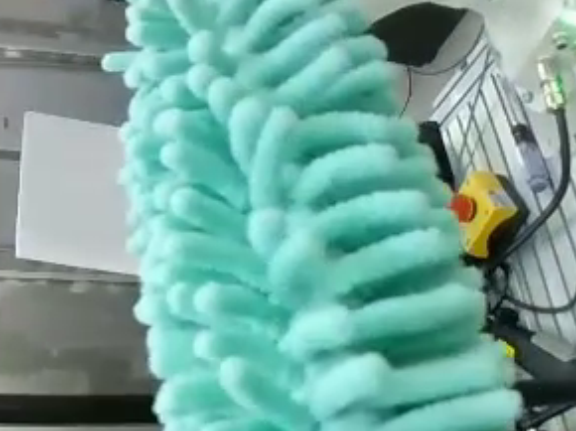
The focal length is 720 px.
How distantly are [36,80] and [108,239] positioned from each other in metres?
2.61

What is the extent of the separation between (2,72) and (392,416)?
3.22 metres

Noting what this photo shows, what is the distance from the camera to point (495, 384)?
13.3 centimetres

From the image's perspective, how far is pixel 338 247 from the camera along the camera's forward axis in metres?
0.15

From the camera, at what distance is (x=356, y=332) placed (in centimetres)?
13.5

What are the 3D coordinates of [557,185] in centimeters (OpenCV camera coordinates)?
(30.4, -3.7, 77.0)

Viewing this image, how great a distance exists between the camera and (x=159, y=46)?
20.1 centimetres

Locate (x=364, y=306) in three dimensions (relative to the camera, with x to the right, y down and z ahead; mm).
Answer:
(15, 18, 140)

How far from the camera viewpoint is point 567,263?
0.75 m

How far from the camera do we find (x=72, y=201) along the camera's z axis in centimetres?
74.1

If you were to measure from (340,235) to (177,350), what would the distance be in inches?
1.85

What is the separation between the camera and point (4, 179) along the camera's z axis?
9.089 feet

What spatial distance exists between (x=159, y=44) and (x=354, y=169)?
3.23 inches

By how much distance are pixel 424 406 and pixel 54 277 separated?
2.69 m

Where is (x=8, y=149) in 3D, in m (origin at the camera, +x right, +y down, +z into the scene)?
(-1.168, -0.288, 2.840)

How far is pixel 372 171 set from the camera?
0.15 m

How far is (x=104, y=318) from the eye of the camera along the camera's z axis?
8.671 feet
